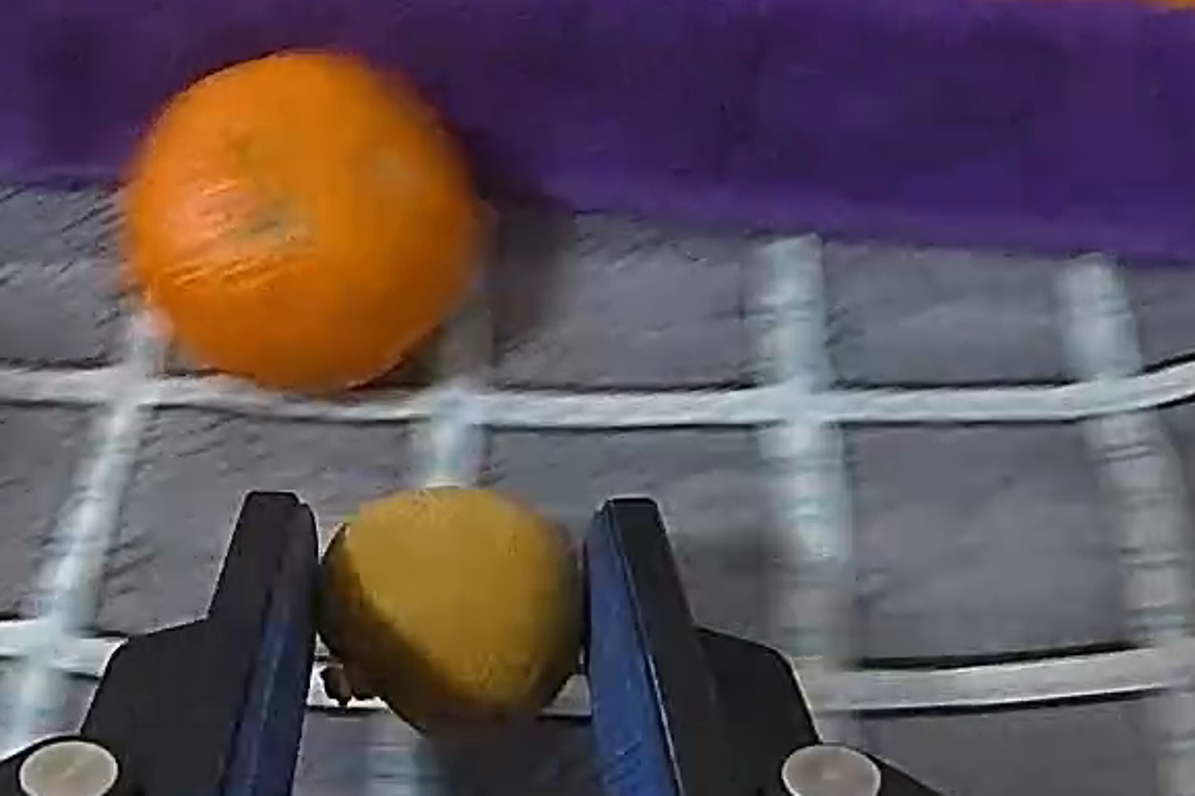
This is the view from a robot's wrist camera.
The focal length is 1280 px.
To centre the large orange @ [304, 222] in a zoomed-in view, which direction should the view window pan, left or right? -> Left.
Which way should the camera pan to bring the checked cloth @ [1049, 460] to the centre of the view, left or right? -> Right.
